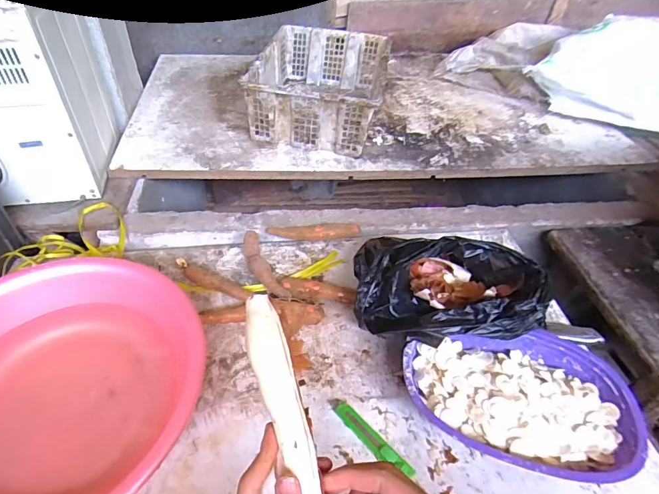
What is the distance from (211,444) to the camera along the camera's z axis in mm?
542

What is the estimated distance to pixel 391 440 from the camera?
580mm

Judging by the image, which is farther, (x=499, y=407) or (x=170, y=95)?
(x=170, y=95)

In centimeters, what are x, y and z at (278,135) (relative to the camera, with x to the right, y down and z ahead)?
(-13.8, -29.5, 103.7)

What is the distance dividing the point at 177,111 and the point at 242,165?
34.3cm

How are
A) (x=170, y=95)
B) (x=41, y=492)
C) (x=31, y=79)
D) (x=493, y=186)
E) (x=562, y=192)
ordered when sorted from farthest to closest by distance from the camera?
(x=493, y=186)
(x=562, y=192)
(x=170, y=95)
(x=31, y=79)
(x=41, y=492)

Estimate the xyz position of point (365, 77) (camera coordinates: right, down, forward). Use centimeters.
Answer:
(11.1, -55.6, 132.0)

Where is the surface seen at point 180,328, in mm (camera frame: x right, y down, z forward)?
(-226, 122, 576)

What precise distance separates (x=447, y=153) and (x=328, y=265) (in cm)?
51.1

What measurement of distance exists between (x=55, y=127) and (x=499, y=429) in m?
0.911

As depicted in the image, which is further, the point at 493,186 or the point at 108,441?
the point at 493,186

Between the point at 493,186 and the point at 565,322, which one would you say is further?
the point at 493,186

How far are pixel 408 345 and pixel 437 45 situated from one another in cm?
142.3

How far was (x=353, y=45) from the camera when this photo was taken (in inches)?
49.85

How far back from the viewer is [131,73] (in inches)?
44.15

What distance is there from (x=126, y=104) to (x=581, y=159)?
1248 millimetres

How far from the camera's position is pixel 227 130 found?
1.081 meters

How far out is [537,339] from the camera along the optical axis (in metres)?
0.664

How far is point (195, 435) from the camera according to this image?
55.1cm

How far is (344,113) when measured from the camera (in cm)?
95.6

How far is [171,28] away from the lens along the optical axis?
54.50 inches

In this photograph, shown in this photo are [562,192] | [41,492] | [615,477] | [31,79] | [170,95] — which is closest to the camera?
[41,492]

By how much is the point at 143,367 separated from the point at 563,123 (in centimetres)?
129.1
